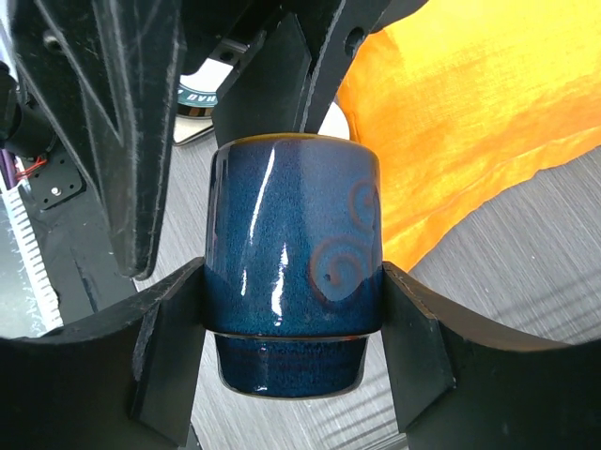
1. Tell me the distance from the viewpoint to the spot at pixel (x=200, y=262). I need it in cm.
13.5 cm
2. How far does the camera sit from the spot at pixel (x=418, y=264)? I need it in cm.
42.2 cm
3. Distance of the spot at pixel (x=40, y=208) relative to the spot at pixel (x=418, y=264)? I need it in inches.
19.5 in
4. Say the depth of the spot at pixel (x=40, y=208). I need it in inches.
19.4 in
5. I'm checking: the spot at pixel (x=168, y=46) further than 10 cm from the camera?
no
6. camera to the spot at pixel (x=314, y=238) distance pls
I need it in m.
0.109 m
